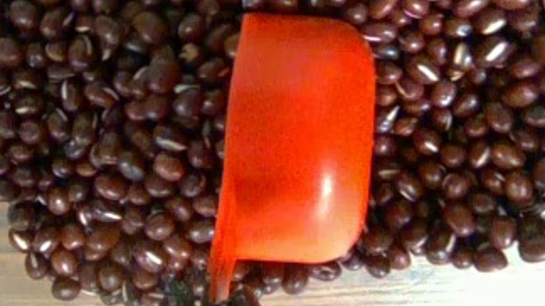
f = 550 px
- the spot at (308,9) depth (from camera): 0.119 meters.
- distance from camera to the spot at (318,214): 0.107 meters.
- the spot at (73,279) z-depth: 0.134 meters.
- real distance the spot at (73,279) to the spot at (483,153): 0.102 meters.
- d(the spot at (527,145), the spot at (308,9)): 0.056 meters.
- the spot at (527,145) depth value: 0.125 meters.
